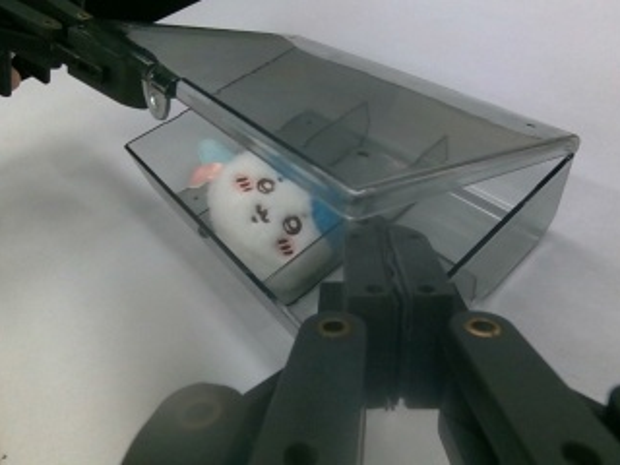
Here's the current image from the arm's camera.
[request] How far back from the lens is point [225, 115]?
[reply] 16.5 centimetres
[request] Distance, point [35, 347] to point [144, 62]?
[reply] 14.5 centimetres
[request] How much distance separates the camera from point [55, 309]?
[reply] 22.7 centimetres
